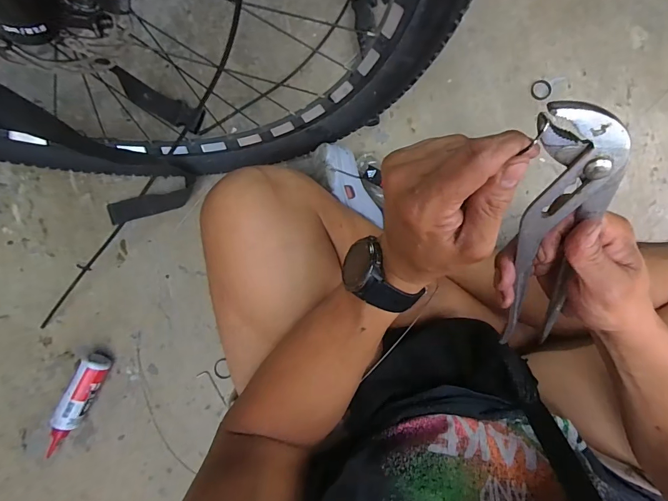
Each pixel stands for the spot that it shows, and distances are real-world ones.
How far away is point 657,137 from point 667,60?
0.132 metres

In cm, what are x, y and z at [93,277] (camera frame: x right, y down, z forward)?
(-39.9, 4.7, 65.8)

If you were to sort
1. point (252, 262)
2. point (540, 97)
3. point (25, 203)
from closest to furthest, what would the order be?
point (252, 262) < point (540, 97) < point (25, 203)

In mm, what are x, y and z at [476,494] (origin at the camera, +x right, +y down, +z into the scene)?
(127, 217, 311)

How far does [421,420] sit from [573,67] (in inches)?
24.97

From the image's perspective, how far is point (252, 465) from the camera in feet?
0.996

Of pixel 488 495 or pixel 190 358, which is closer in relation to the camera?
pixel 488 495

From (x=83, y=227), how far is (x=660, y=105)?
3.271ft

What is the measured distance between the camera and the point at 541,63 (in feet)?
2.049

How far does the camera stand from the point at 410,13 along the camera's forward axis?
351 mm

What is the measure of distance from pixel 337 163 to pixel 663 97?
57.3 cm

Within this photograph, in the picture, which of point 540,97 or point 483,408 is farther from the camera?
point 540,97

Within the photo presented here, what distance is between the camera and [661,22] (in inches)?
23.91

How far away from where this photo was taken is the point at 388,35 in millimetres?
382

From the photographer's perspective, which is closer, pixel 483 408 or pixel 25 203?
pixel 483 408

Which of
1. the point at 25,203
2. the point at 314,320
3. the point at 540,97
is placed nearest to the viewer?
the point at 314,320

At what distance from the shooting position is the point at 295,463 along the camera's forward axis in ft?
1.054

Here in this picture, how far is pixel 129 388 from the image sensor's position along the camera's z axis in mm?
648

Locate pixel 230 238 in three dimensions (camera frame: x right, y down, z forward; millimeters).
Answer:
(-100, -11, 375)

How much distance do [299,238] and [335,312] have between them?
0.104 meters

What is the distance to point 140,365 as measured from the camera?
2.129 ft

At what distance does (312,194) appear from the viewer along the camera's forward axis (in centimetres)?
41.4

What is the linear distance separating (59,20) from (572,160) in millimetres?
349
